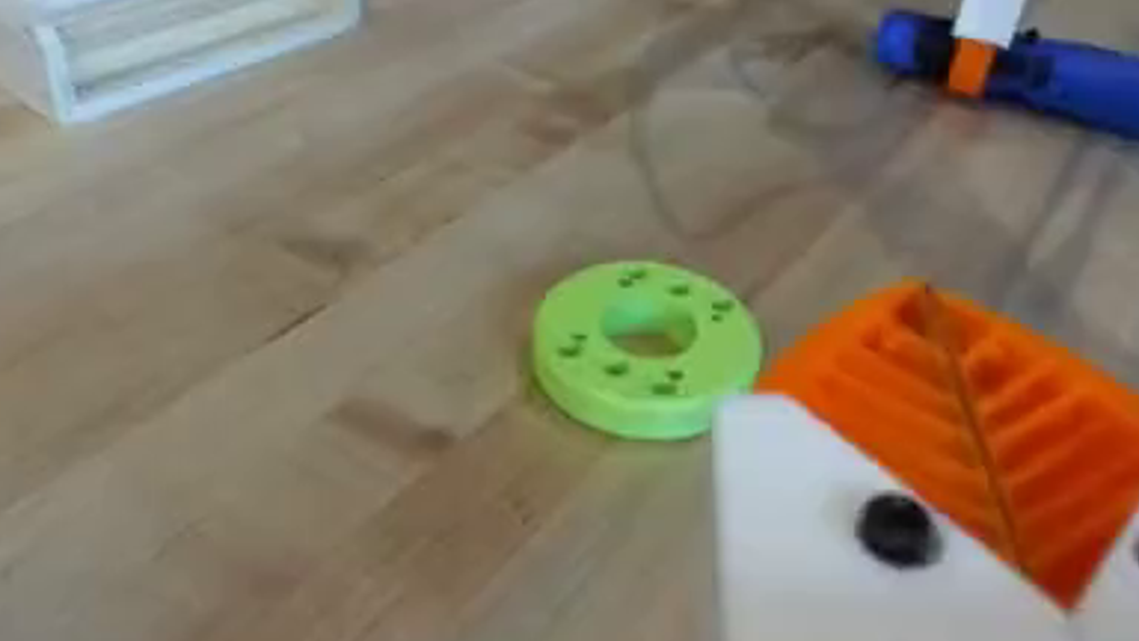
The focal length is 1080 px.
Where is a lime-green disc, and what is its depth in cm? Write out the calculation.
Pixel: (648, 339)
Edges: (532, 350), (760, 350)
Span in the image = 760 - 532 = 228 px
Actual span ≈ 8.8 cm
Depth = focal length · actual span / span in the image = 1080 · 8.8 / 228 = 41.7 cm
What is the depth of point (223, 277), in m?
0.453
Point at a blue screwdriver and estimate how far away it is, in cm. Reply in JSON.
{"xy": [1116, 90], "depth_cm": 64.7}
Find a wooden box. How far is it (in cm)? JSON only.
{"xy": [114, 7], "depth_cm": 54.5}
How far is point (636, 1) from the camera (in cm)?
74.0
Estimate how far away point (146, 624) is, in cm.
31.9
